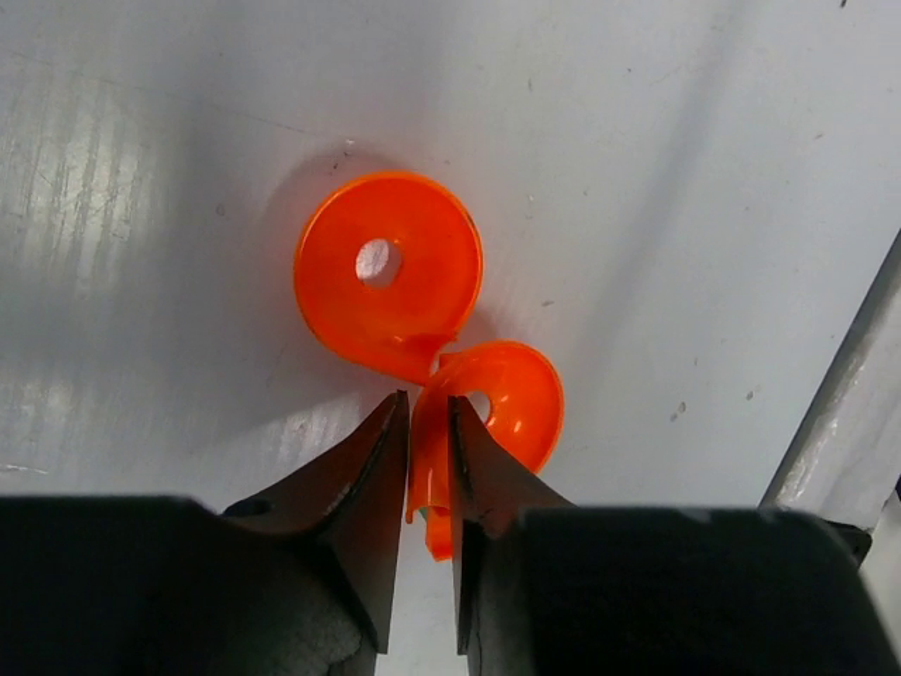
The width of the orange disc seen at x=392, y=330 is 5 centimeters.
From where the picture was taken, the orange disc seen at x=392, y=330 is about 14 centimeters away.
